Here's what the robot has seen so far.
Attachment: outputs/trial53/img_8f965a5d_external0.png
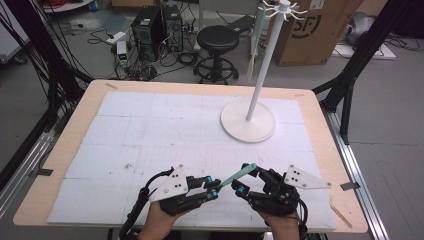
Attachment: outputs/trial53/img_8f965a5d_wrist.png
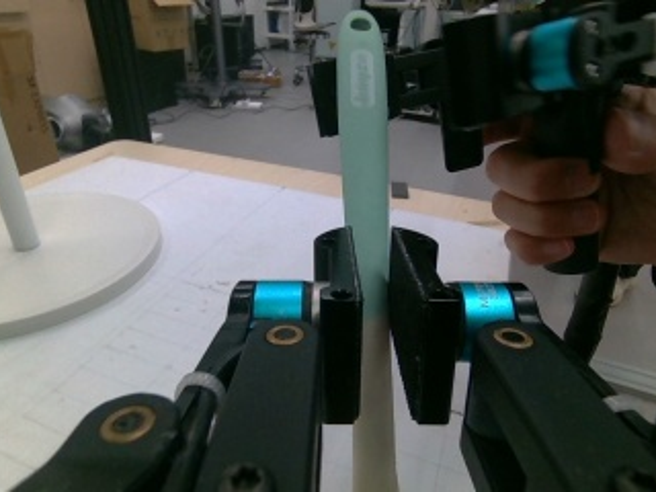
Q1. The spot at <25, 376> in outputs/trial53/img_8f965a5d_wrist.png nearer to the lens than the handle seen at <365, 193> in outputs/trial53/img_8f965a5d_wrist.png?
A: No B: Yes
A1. A

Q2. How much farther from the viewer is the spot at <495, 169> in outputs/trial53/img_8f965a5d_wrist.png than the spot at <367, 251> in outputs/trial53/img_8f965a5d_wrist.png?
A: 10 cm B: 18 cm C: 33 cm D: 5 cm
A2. A

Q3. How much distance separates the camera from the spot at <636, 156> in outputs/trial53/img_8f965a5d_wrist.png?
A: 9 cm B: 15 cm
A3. B

